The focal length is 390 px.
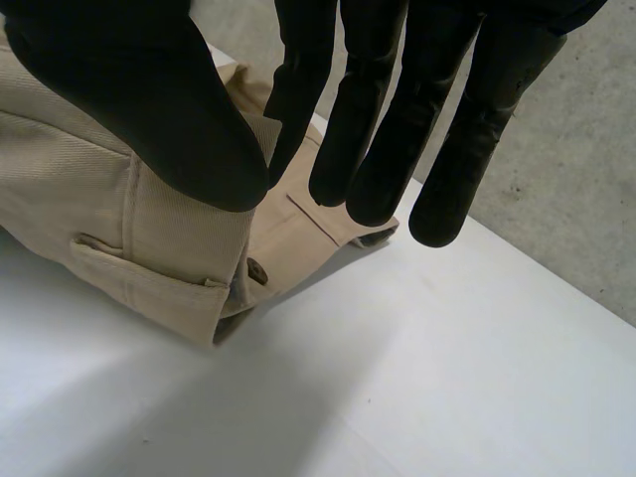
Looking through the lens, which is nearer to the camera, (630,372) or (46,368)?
(46,368)

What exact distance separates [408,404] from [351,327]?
0.058m

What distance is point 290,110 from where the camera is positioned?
0.149 m

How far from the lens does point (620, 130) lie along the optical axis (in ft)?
1.765

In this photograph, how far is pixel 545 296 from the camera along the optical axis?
493 mm

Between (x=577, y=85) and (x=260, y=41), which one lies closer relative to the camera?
(x=577, y=85)

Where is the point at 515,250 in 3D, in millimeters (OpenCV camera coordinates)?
(317, 25, 616)

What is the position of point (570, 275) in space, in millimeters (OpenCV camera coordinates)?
(399, 63, 604)

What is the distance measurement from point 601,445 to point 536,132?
1.488 feet

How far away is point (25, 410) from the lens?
0.453ft

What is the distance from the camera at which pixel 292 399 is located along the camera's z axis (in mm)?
190

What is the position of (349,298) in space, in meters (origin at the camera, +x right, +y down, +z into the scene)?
(0.025, 0.045, 0.282)

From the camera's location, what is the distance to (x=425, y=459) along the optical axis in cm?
19.7

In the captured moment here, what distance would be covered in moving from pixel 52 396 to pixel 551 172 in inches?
25.86

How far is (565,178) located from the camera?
0.582m

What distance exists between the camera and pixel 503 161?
620 millimetres

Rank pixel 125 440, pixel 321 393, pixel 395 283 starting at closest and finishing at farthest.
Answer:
pixel 125 440 → pixel 321 393 → pixel 395 283

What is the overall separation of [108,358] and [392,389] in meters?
0.151

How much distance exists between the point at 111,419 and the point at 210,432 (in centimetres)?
3.8

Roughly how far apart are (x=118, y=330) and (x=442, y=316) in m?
0.242

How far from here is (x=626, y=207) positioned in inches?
21.72

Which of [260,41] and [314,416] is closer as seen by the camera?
[314,416]

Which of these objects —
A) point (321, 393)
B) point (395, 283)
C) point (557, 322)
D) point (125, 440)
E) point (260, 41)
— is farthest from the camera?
point (260, 41)
